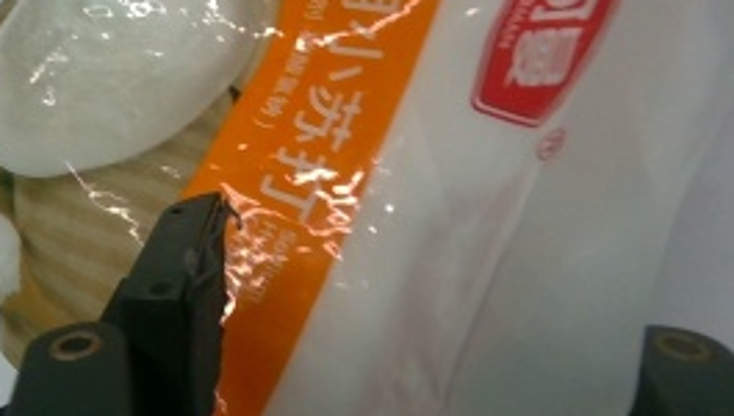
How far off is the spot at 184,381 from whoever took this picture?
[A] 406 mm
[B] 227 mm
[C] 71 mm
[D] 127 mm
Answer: C
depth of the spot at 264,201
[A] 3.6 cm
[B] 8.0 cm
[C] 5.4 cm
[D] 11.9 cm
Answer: D
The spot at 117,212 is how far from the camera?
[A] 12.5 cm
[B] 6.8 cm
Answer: A
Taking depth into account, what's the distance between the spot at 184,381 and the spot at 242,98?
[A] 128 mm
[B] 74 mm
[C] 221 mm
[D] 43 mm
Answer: B
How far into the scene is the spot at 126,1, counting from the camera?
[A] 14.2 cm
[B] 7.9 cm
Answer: A
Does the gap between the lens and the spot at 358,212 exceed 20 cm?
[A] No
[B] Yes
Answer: A
